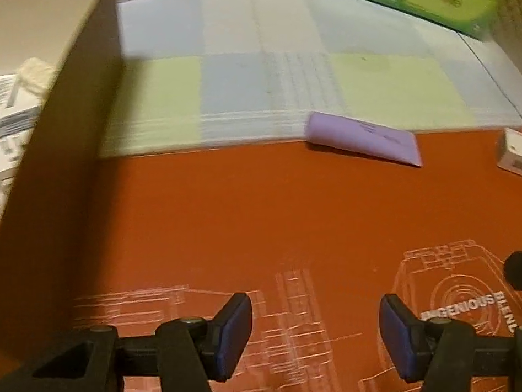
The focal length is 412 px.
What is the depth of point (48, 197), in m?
0.216
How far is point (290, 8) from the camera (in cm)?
51.9
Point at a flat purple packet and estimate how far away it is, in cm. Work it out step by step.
Location: (365, 138)
Edges: (362, 156), (368, 123)
Size in pixels = sqrt((368 - 362)**2 + (156 - 123)**2) = 34 px
Actual size ~ 3.1 cm
Distance from the camera = focal length * actual size / size in pixels = 412 * 3.1 / 34 = 37.6 cm
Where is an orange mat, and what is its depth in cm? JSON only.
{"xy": [307, 232], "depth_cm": 32.0}
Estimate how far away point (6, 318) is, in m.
0.151
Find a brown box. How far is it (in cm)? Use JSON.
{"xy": [70, 161], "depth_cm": 25.3}
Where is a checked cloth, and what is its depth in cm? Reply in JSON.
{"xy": [274, 72], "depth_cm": 43.0}
